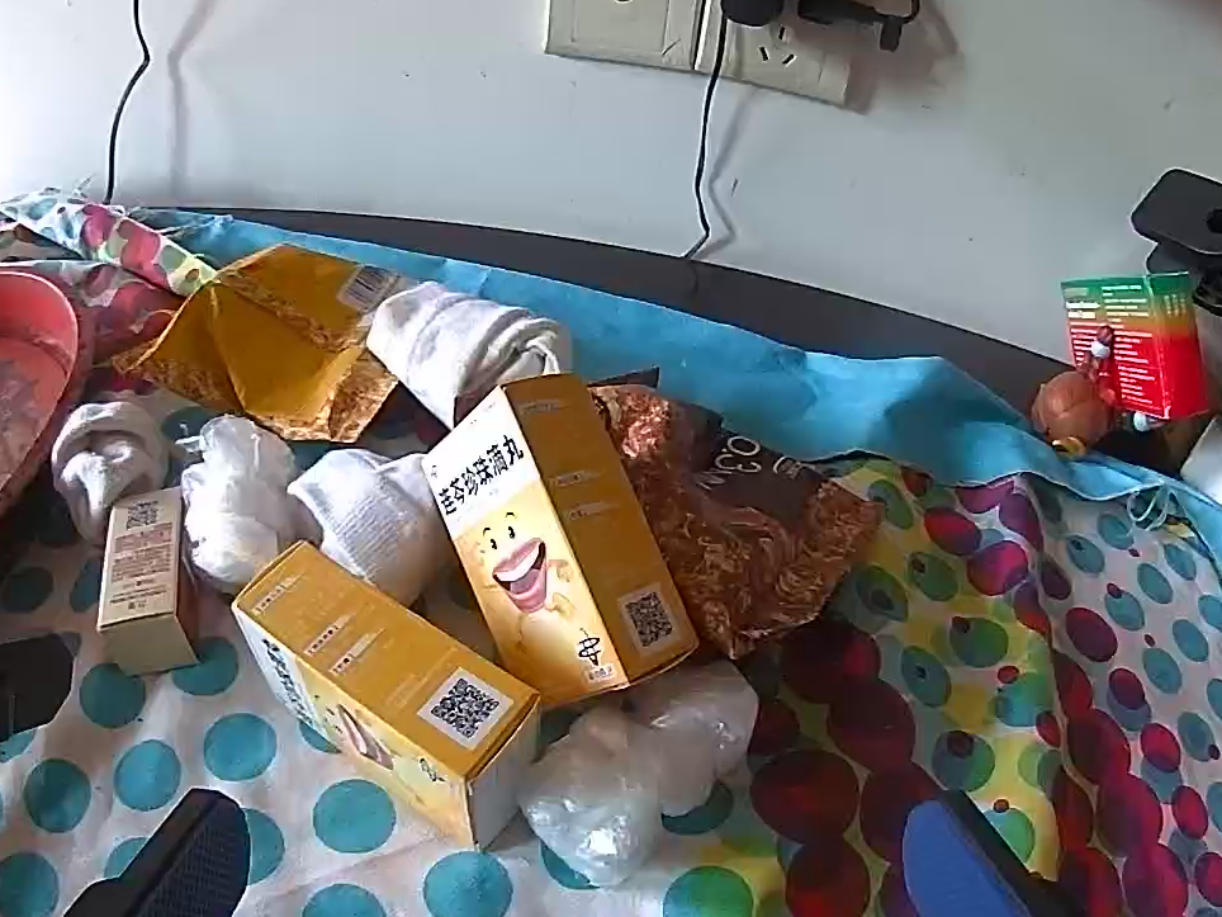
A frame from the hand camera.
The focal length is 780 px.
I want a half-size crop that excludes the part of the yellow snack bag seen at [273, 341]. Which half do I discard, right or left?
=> Left.
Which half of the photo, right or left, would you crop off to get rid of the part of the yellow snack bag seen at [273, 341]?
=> Left.
